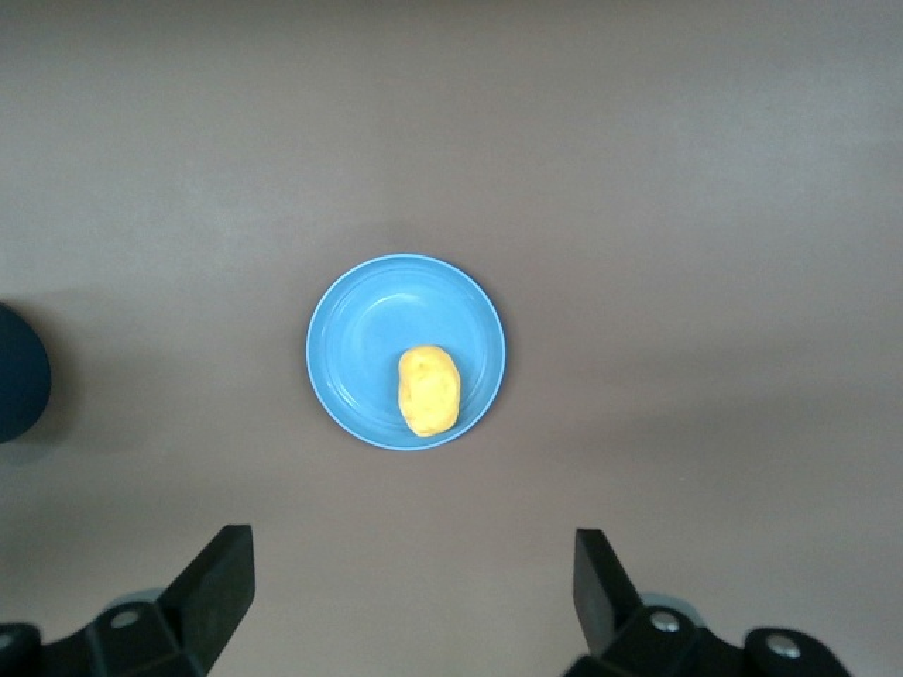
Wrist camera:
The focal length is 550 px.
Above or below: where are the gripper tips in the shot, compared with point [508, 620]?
The gripper tips appear above point [508, 620] in the shot.
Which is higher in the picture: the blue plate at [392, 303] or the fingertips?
The blue plate at [392, 303] is higher in the picture.
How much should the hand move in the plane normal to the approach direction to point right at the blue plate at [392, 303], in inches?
The gripper should go 1.9 inches to the left and 2.0 inches up.
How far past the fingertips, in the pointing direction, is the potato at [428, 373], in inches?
14.3 inches along the approach axis.
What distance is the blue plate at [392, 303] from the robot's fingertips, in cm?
Approximately 40.8 centimetres.
